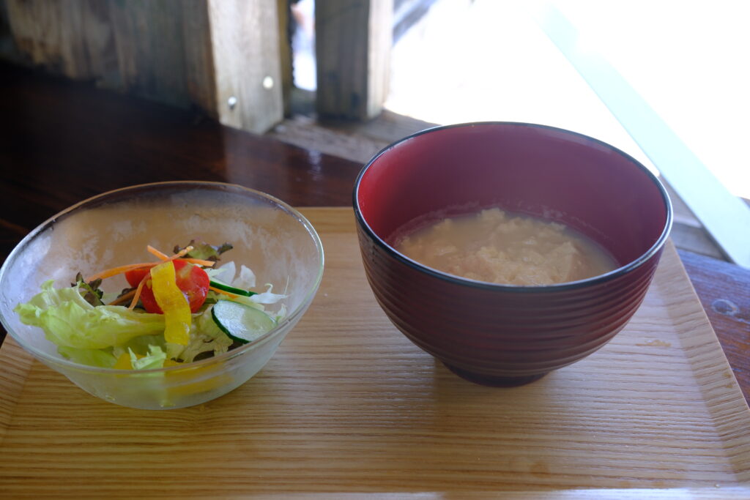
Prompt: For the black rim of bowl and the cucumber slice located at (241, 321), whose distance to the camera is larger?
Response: I think the cucumber slice.

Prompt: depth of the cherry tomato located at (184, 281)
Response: Depth: 40.6 centimeters.

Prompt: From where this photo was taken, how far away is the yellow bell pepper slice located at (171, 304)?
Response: It's roughly 39.4 centimeters from the lens.

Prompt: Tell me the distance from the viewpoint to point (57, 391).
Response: Roughly 40.4 centimeters.

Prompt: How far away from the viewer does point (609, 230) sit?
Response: Roughly 42.2 centimeters from the viewpoint.

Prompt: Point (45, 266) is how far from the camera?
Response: Close to 43.6 centimeters.

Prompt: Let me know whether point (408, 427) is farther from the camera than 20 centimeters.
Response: Yes

